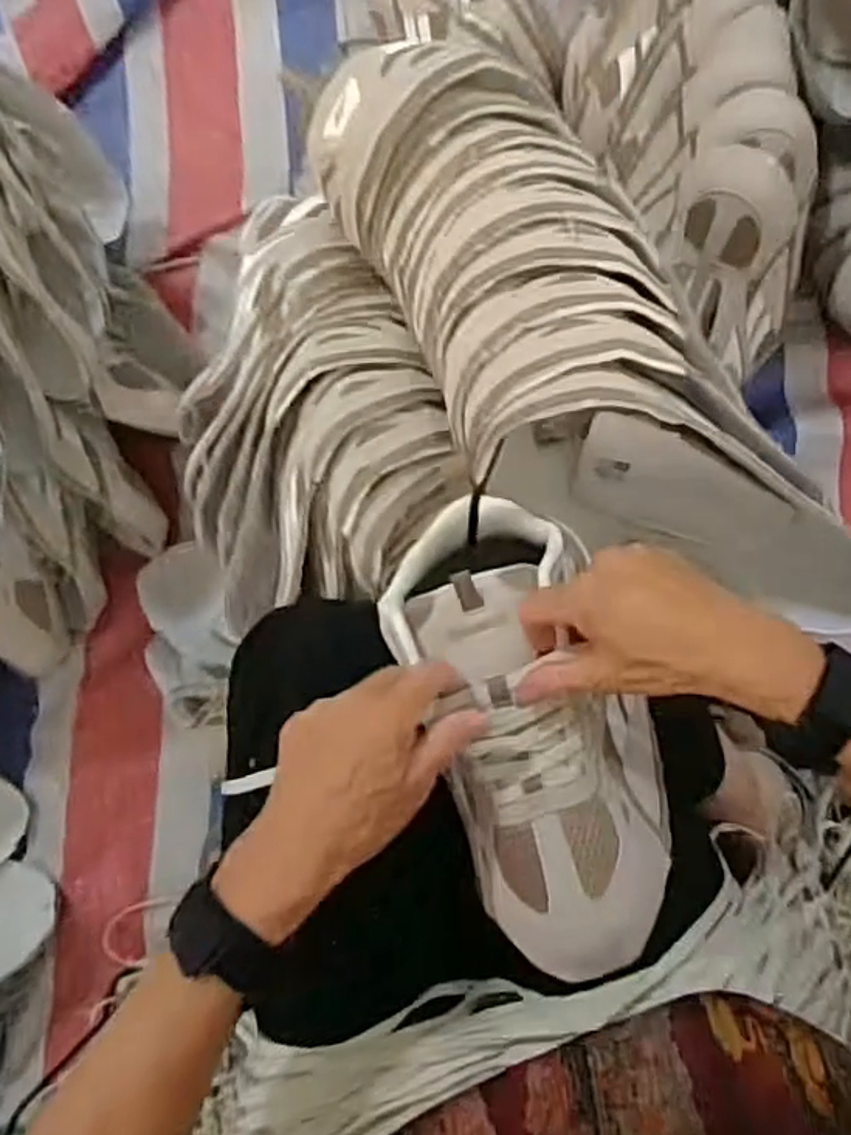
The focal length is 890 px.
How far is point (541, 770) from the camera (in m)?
0.45
